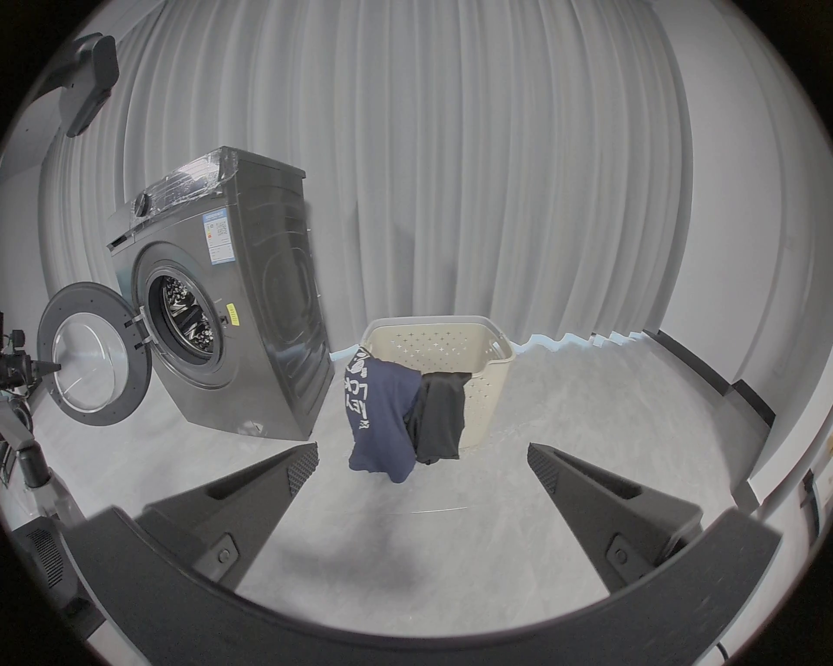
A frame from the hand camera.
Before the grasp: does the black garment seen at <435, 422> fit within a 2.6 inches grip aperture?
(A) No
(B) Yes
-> A
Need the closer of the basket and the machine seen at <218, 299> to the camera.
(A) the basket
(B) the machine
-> B
